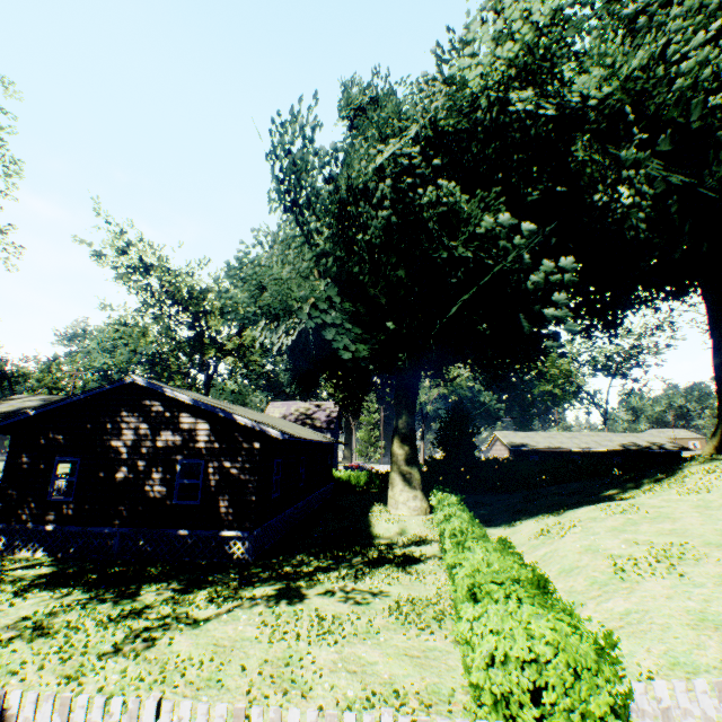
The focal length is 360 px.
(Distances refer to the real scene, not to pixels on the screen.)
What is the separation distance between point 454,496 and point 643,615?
11.2 m

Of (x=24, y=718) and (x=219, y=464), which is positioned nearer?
(x=24, y=718)

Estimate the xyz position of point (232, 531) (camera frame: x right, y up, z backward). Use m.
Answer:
(-4.62, -6.16, -13.02)

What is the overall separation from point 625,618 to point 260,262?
20.4 meters

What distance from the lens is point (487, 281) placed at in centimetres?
1390

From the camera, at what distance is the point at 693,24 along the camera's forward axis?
1124cm

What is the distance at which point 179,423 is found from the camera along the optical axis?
46.6 feet

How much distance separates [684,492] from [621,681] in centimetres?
1552

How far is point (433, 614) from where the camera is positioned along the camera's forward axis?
355 inches

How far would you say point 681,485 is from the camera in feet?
52.1

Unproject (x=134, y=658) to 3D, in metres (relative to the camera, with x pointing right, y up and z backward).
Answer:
(-4.39, -5.77, -7.00)

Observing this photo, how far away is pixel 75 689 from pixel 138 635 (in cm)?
179

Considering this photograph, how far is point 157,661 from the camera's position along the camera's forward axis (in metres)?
6.88

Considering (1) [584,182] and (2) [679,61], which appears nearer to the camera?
(1) [584,182]

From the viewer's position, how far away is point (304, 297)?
19.1m

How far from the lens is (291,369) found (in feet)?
87.2

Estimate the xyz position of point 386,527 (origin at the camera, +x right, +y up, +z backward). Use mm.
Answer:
(1283, -8412, -18250)

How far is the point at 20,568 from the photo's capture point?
12102mm

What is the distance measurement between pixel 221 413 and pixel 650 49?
23.2 meters

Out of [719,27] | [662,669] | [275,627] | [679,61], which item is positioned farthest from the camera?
[679,61]

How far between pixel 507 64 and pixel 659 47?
389 inches

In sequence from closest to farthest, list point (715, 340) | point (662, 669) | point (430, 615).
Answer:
point (662, 669) < point (430, 615) < point (715, 340)

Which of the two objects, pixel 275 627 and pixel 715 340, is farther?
pixel 715 340
